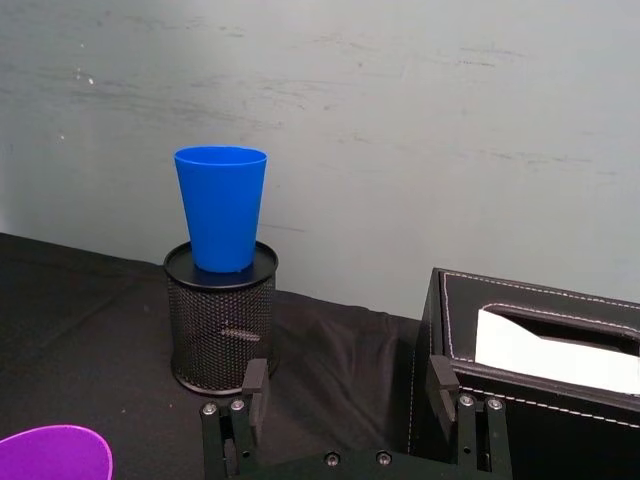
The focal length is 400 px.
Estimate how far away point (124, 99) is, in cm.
73.1
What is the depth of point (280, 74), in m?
0.651
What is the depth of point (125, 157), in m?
0.777
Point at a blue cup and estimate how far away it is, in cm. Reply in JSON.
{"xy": [221, 179], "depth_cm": 24.5}
